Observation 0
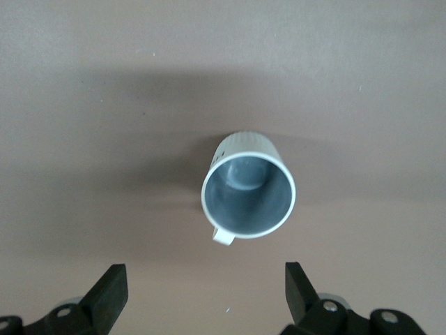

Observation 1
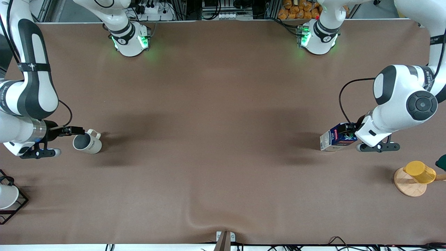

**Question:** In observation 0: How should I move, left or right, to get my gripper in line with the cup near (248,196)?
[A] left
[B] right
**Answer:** B

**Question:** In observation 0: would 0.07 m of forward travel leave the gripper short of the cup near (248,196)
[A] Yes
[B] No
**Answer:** A

